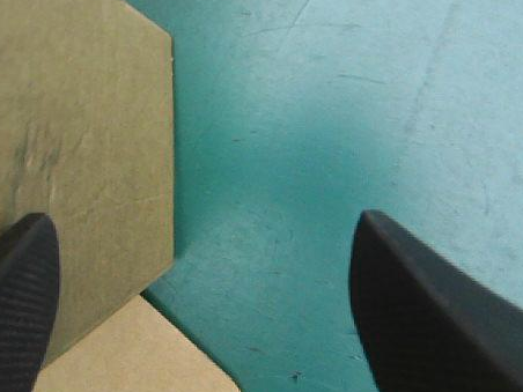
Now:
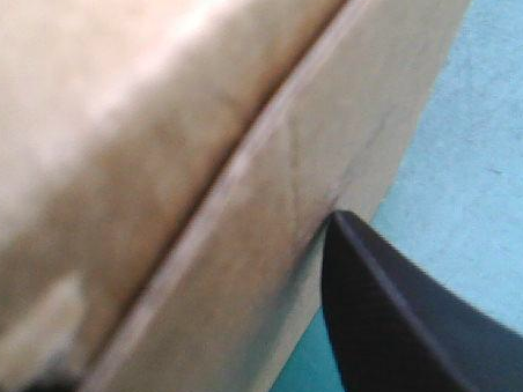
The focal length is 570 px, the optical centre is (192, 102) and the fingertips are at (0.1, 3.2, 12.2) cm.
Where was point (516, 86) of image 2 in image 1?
out of view
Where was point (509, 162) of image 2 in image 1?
[256, 1]
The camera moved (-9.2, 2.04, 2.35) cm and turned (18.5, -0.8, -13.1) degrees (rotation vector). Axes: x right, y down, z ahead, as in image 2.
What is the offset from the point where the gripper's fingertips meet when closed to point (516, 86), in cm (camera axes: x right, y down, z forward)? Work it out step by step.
Same point in image 1: out of view, so can't triangulate
Estimated depth ≈ 23.1 cm
Right of the camera = (x - centre x) × depth / focal length = (516 - 192) × 23.1 / 570 = 13.1 cm
Down from the camera = (y - centre y) × depth / focal length = (86 - 102) × 23.1 / 570 = -0.6 cm
From the fingertips = (right, down, depth) - fingertips = (13.1, -0.6, 23.1) - (0.1, 3.2, 12.2) = (13.0, -3.8, 10.9) cm
Would the fingertips close on that exact spot? no
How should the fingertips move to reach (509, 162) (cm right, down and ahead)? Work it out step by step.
Same point in image 1: (256, 1)
Lens distortion: small
Corrected for the turn = (256, 1) rotated by (-18.5, 0.8, 13.1) degrees = (264, 203)
Shift in x = 264 - 509 = -245 px
Pixels from centre = 264 - 192 = 72 px
Depth = (focal length × move right - pixels from centre × move ahead) / shift = (570 × (-9.2) - 72 × 2.35) / (-245) = (-5244 - 169.2) / (-245) = -5413.2 / (-245) = 22.1 cm
Right of the camera ≈ 12.1 cm
Down from the camera ≈ 2.3 cm
From the fingertips = (right, down, depth) - fingertips = (12.1, 2.3, 22.1) - (0.1, 3.2, 12.2) = (12.0, -0.9, 9.9) cm
Would the fingertips close on that exact spot? no
